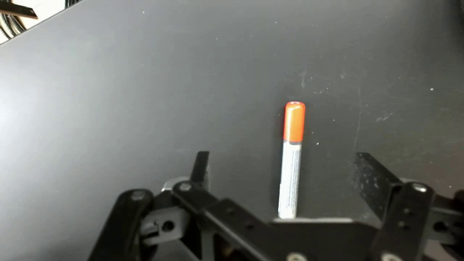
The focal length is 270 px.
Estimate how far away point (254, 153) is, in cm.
27.4
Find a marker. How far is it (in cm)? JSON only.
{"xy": [294, 123], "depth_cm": 24.9}
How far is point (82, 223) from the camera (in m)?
0.29
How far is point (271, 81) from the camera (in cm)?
25.4
